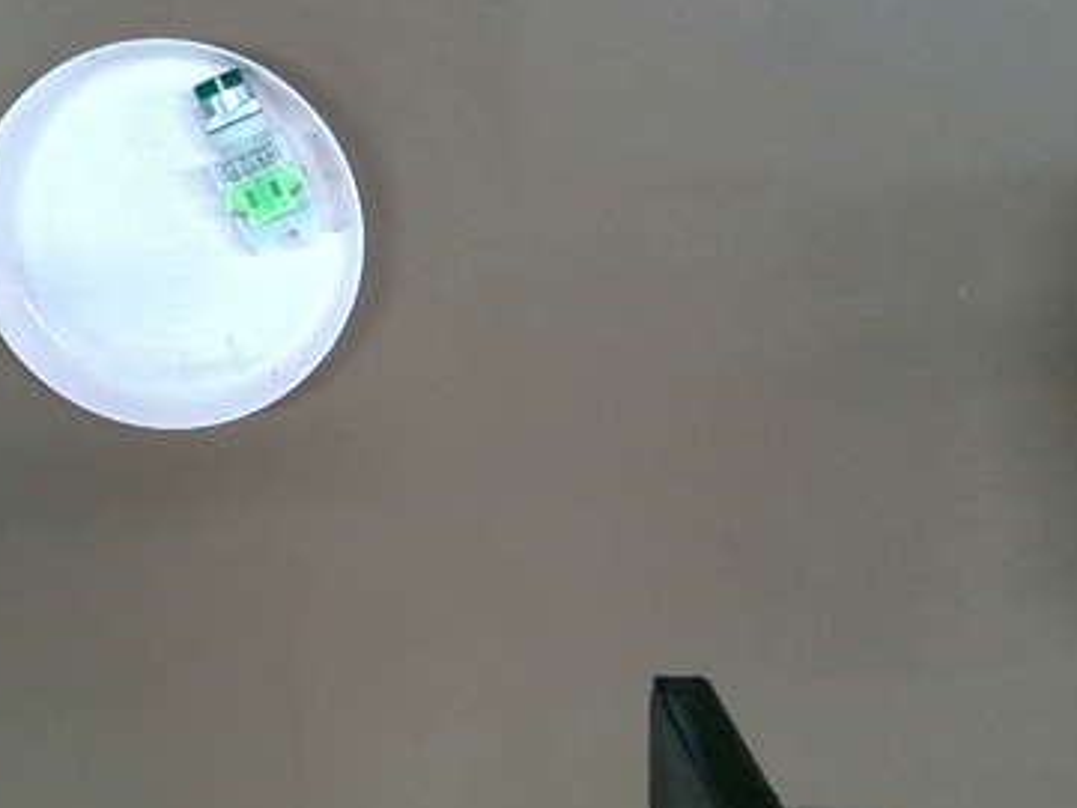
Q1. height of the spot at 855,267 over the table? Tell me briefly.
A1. Relative to the table, the height of the spot at 855,267 is 0.0 centimeters.

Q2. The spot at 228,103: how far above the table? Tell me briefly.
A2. Measured up from the table, the spot at 228,103 is at 2.8 centimeters.

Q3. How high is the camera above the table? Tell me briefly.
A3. The lens's height over the table is 55.0 centimeters.

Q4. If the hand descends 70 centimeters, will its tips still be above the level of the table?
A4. Nope

